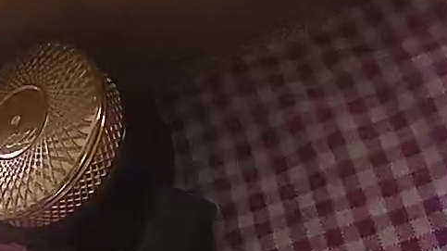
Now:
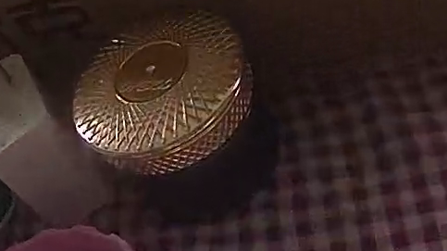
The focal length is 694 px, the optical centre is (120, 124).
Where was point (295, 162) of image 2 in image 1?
[191, 174]
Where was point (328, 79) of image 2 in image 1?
[214, 76]
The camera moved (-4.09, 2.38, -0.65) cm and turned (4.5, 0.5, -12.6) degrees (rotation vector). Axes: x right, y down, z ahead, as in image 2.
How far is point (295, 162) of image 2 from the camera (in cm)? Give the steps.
Match in image 1: (191, 174)
Lens distortion: small
With the camera's turn undone = (191, 174) rotated by (-4.5, -0.5, 12.6) degrees = (167, 243)
Parallax in x = 167 - 295 = -128 px
Pixels from centre = 167 - 120 = 47 px
Depth = (focal length * move right - pixels from centre * move ahead) / parallax = (694 * (-4.09) - 47 * (-0.65)) / (-128) = (-2838.46 - (-30.55)) / (-128) = -2807.91 / (-128) = 21.9 cm
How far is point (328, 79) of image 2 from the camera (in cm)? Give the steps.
Match in image 1: (214, 76)
Lens distortion: too large to triangulate
Depth ≈ 22.6 cm
